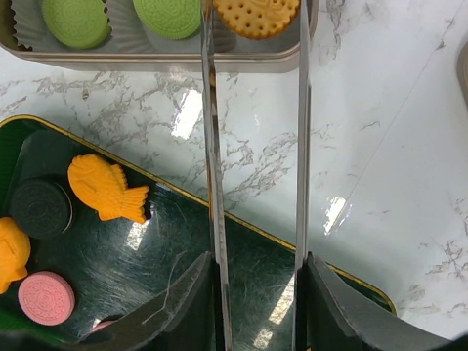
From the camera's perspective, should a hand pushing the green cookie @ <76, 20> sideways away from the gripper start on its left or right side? right
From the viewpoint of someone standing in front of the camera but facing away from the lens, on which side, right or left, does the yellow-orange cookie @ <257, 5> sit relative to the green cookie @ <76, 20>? right
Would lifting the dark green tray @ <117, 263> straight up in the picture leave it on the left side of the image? yes
